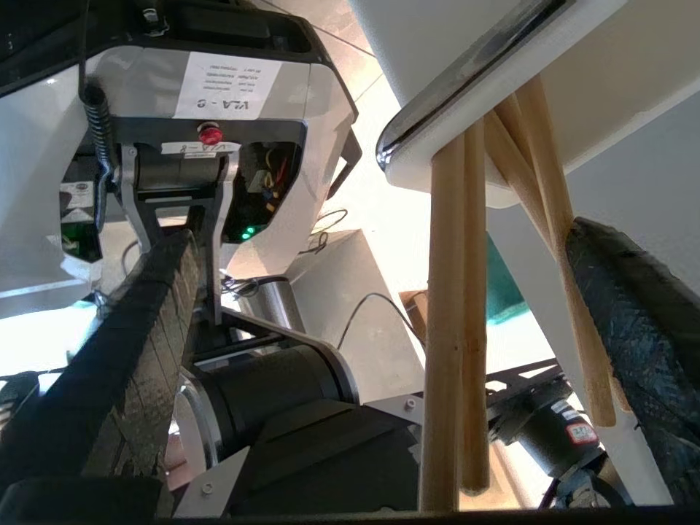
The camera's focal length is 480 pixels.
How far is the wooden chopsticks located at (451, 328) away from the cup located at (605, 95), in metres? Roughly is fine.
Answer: 0.09 metres
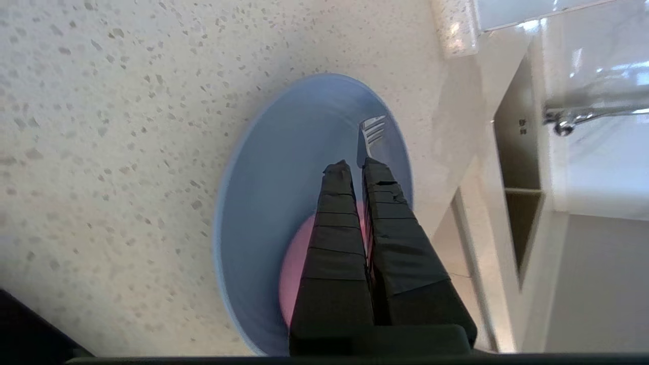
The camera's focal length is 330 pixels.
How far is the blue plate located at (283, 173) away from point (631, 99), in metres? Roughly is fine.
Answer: 1.00 metres
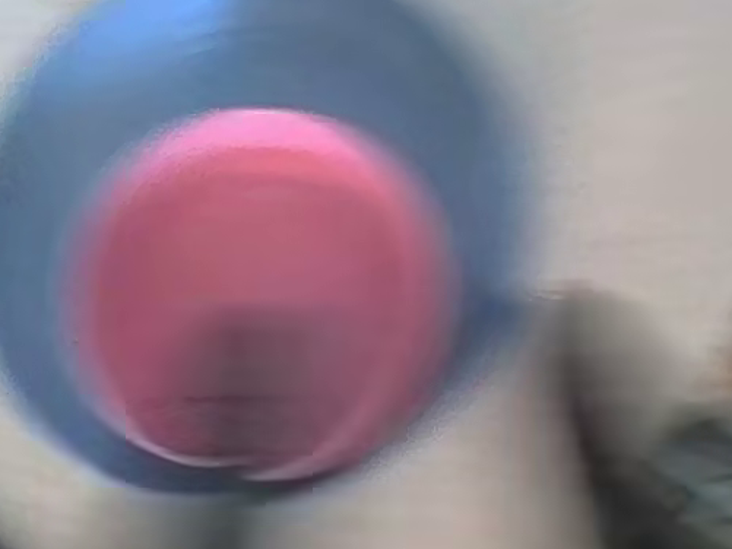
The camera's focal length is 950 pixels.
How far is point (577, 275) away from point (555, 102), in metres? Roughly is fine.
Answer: 0.07 metres
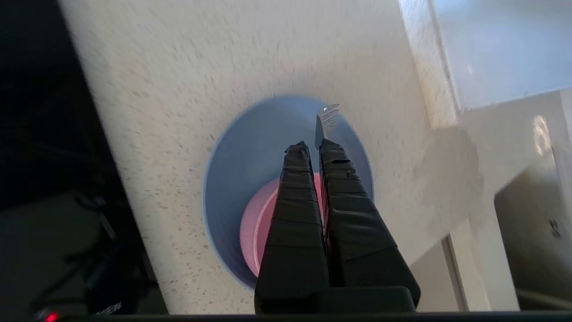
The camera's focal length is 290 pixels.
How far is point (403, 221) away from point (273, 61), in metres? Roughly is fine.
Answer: 0.27 metres
